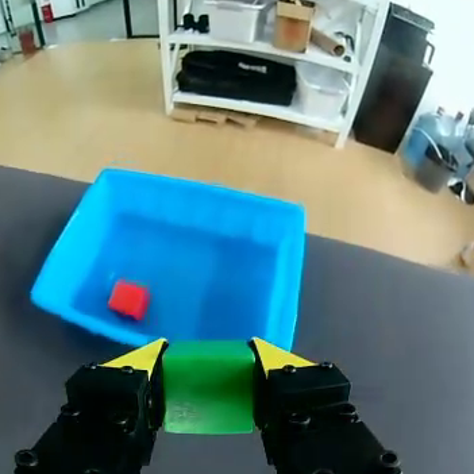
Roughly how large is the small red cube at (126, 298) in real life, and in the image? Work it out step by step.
True size ≈ 3.6 cm
Opposite edges: (112, 293), (147, 306)
Size in pixels = √((147 − 112)² + (306 − 293)²) = 37 px
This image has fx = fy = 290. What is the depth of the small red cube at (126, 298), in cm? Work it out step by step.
Distance from the camera = focal length × true size / size in pixels = 290 × 3.6 / 37 = 28.2 cm
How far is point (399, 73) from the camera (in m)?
1.19
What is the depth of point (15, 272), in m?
0.31
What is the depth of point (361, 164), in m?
1.53
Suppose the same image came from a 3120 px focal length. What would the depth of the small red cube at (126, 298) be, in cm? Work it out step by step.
Distance from the camera = focal length × true size / size in pixels = 3120 × 3.6 / 37 = 303.6 cm
